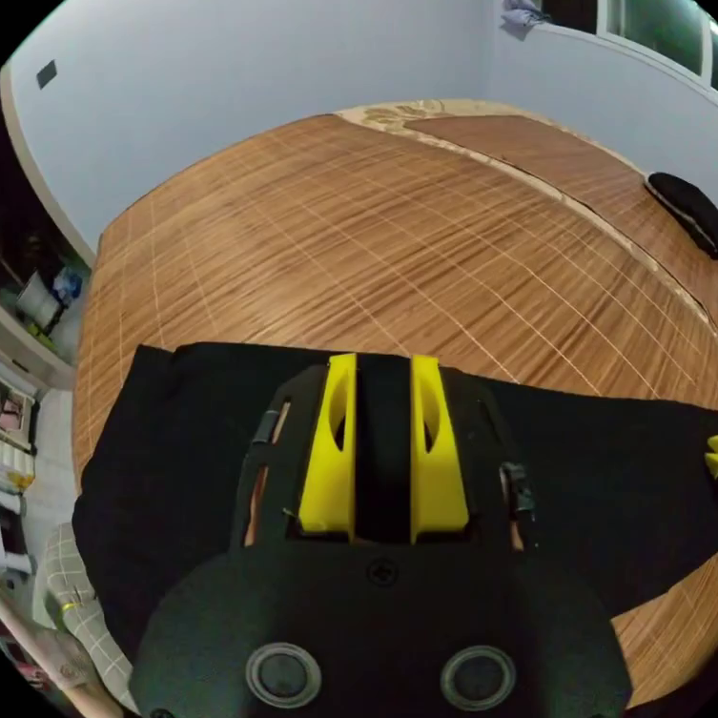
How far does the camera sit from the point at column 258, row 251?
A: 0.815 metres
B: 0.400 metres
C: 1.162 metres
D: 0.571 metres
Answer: B: 0.400 metres
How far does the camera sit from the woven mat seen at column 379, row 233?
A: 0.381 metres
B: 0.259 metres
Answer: A: 0.381 metres
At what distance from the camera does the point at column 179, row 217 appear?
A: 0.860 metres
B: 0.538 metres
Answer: B: 0.538 metres
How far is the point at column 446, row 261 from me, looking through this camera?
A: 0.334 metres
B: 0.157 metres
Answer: A: 0.334 metres
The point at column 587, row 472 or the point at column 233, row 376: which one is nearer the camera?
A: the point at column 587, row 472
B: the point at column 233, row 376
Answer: A: the point at column 587, row 472
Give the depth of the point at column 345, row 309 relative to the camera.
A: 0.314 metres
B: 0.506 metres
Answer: A: 0.314 metres
